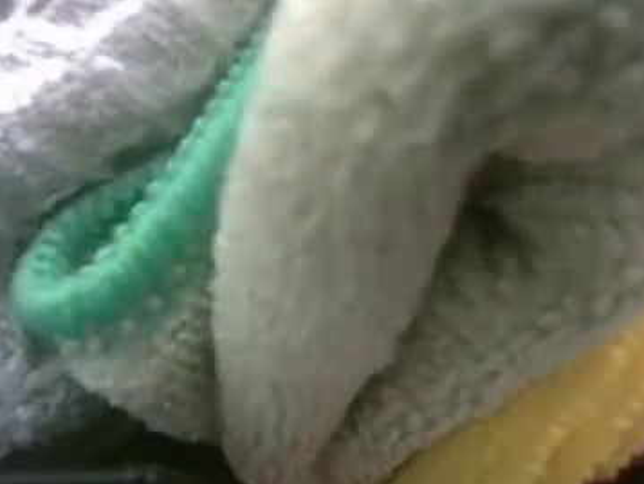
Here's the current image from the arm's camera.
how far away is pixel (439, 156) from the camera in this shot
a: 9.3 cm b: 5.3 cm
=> b: 5.3 cm
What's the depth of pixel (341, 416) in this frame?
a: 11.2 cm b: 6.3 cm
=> b: 6.3 cm
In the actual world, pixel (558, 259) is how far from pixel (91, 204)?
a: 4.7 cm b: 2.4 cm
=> a: 4.7 cm
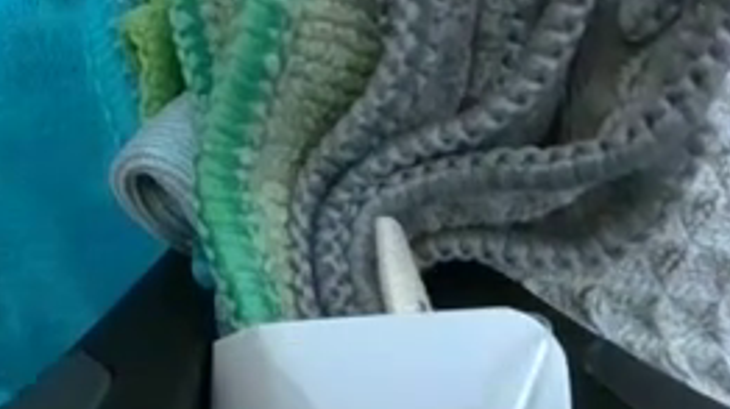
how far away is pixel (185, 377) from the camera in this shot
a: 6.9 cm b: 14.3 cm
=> a: 6.9 cm
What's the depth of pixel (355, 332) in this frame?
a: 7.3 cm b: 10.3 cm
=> a: 7.3 cm
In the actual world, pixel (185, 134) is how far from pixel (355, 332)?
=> 2.9 cm
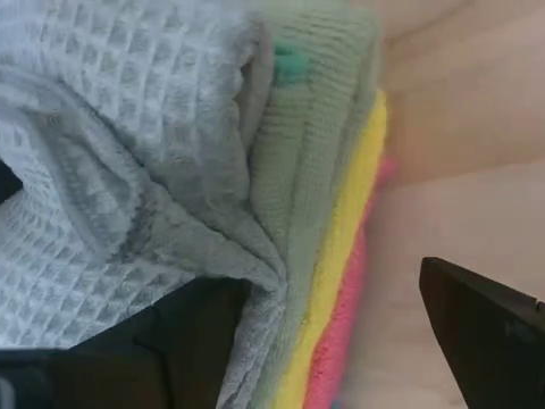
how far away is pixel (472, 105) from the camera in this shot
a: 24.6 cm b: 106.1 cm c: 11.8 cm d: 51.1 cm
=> c: 11.8 cm
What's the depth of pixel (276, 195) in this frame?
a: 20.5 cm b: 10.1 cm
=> b: 10.1 cm
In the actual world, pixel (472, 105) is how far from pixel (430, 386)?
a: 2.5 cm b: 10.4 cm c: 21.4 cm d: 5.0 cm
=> b: 10.4 cm
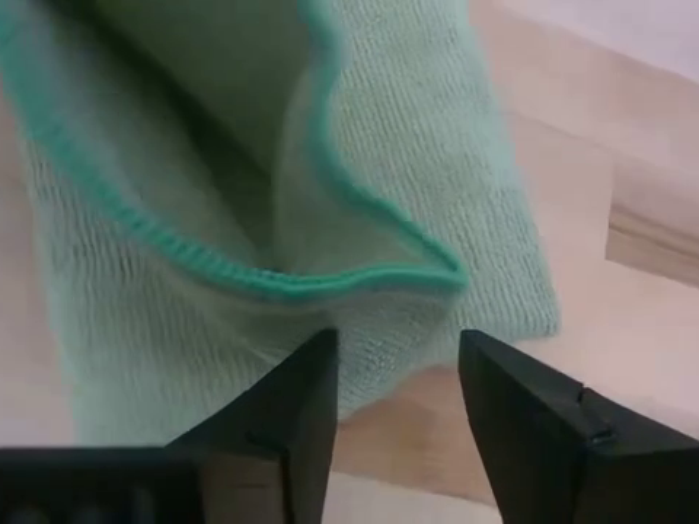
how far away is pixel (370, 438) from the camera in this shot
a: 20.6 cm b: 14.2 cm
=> b: 14.2 cm
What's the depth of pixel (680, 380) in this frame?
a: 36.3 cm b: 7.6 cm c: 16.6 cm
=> c: 16.6 cm
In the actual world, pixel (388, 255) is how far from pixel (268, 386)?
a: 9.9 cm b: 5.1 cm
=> b: 5.1 cm
